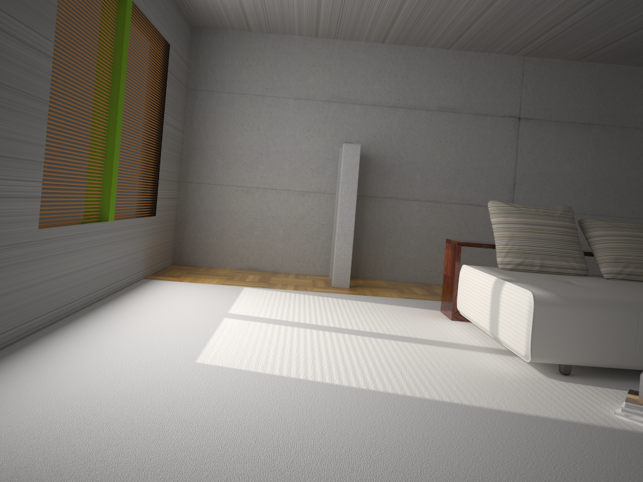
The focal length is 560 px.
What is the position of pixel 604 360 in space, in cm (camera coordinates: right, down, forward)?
(176, 74, 356)

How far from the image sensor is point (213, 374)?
10.2ft

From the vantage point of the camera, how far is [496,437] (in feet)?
8.41

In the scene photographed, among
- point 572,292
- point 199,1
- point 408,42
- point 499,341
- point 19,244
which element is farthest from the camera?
point 408,42

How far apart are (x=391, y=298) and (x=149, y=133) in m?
3.36

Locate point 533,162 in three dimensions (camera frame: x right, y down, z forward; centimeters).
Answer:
(285, -106, 747)

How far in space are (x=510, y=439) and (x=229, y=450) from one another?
1.24 meters

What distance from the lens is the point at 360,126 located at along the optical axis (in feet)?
24.1

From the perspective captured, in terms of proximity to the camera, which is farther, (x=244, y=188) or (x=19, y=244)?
(x=244, y=188)

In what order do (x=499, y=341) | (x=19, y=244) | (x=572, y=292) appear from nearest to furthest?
(x=19, y=244) → (x=572, y=292) → (x=499, y=341)

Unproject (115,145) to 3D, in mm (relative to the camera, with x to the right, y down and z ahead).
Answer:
(-1755, -809, 4722)

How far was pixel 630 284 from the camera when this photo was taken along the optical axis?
14.7 ft

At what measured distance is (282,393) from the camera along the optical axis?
9.49ft

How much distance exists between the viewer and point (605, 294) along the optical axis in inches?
148

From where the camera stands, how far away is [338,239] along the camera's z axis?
21.3ft

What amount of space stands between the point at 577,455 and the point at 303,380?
136 centimetres

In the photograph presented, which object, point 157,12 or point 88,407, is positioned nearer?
point 88,407

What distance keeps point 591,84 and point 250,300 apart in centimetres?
548

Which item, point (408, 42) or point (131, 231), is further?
point (408, 42)

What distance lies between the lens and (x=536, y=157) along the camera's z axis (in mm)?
7465

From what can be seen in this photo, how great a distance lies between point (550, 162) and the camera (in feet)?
24.5

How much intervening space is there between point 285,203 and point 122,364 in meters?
4.45

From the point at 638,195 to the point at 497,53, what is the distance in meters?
2.71
